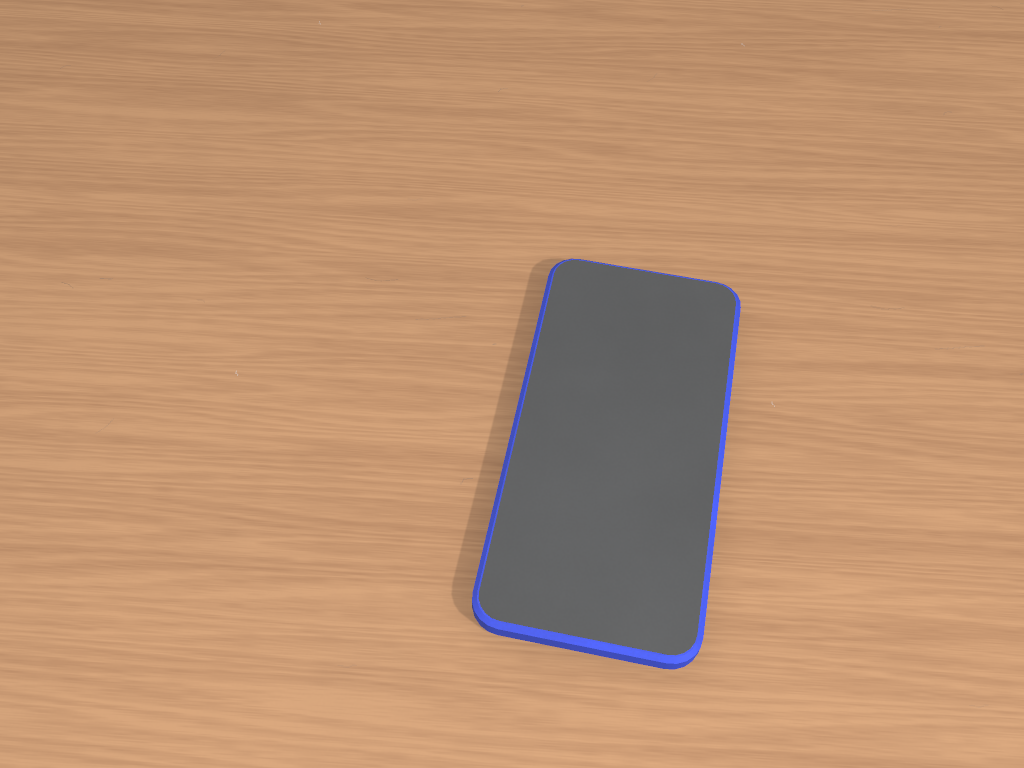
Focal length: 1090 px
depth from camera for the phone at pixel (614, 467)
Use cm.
34.7cm
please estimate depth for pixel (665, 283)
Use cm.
38.8cm
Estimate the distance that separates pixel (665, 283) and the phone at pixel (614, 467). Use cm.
7.8cm
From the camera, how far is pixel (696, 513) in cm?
33.9cm
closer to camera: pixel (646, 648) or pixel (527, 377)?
pixel (646, 648)
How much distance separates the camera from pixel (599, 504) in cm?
34.0cm
